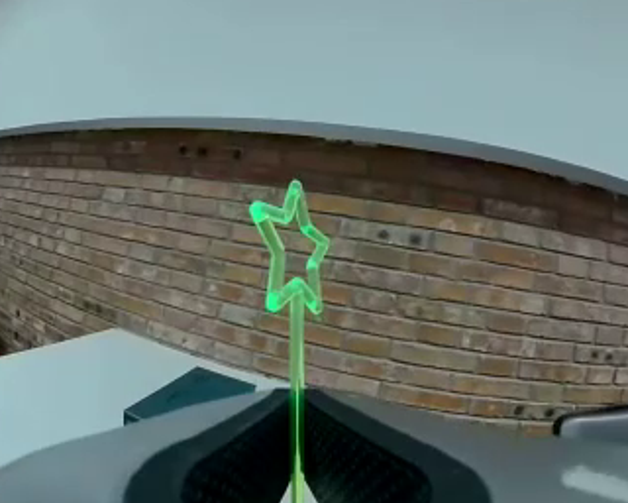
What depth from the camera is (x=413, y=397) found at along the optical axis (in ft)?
2.400

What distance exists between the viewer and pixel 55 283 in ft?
3.030

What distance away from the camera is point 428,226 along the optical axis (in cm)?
74.9

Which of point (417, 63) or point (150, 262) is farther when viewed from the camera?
point (150, 262)

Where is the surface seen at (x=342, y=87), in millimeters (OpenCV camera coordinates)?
(72, -390, 651)

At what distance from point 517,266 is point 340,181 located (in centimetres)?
52.3

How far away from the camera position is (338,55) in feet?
2.148

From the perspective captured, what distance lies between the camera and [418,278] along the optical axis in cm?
74.7

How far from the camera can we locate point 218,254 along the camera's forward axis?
2.707 feet

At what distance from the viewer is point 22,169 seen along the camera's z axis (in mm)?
996

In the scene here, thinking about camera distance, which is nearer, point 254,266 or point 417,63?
point 417,63

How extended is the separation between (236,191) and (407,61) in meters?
0.568

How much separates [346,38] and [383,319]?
727 millimetres

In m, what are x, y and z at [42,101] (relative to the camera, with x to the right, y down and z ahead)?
(-1.066, -0.604, 0.818)

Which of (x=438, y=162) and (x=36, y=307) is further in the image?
(x=36, y=307)

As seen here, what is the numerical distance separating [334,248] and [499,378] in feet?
1.874

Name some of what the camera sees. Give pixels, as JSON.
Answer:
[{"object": "thin stick", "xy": [295, 338]}]

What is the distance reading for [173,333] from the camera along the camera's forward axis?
83.4 centimetres
